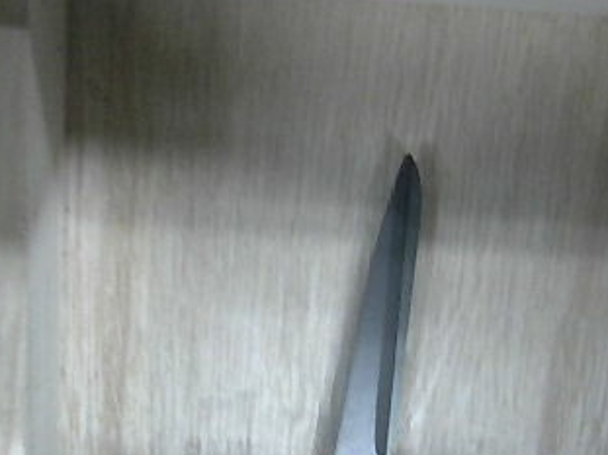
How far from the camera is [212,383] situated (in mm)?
222

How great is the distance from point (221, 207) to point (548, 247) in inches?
3.07

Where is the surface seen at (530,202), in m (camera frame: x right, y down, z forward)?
(0.053, -0.006, 0.219)

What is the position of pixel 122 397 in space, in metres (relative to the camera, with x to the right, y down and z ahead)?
(-0.045, 0.042, 0.221)

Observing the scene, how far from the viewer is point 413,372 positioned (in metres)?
0.224

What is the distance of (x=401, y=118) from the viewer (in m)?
0.215

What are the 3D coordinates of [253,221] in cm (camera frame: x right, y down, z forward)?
(-1.2, -0.1, 21.6)

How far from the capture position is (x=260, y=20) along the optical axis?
0.210 metres

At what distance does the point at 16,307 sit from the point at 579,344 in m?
0.134

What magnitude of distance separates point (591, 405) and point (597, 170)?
2.27 inches

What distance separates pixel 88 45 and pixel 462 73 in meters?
0.085

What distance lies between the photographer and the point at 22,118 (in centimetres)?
17.5

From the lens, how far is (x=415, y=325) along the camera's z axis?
222mm

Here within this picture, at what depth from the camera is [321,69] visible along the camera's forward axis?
0.212 m

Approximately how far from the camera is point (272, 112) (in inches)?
8.38

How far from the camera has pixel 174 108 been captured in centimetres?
21.1

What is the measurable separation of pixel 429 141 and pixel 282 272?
4.5 cm
